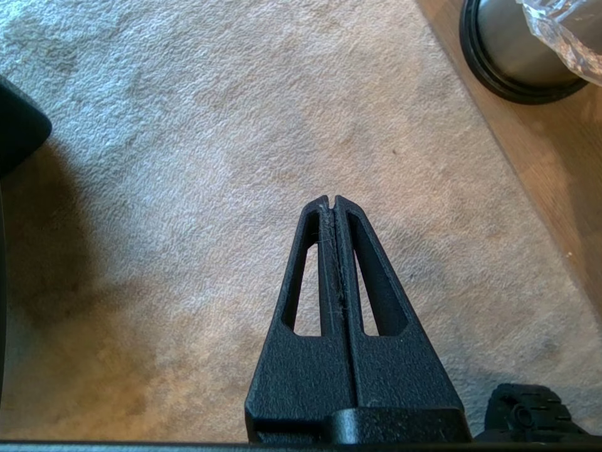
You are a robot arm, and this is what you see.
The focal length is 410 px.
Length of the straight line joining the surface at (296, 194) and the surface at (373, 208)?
That's roughly 119 mm.
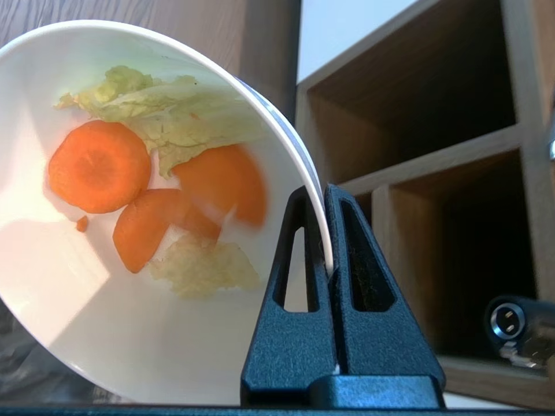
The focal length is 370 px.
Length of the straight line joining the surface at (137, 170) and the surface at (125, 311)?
That's roughly 58 mm.
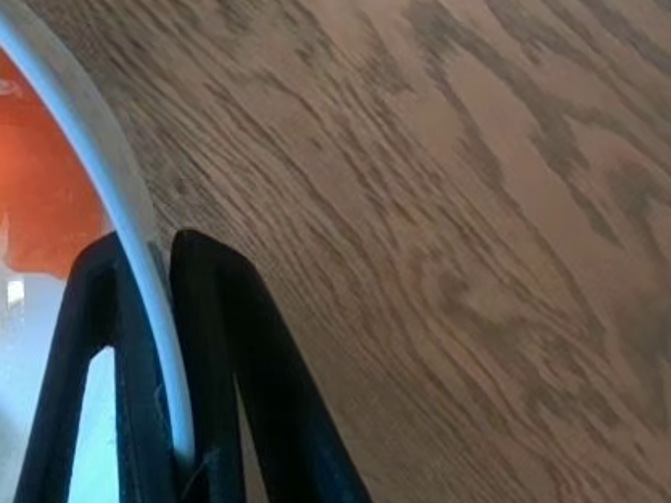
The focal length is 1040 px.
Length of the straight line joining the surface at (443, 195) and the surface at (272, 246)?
That's roughly 90 mm.
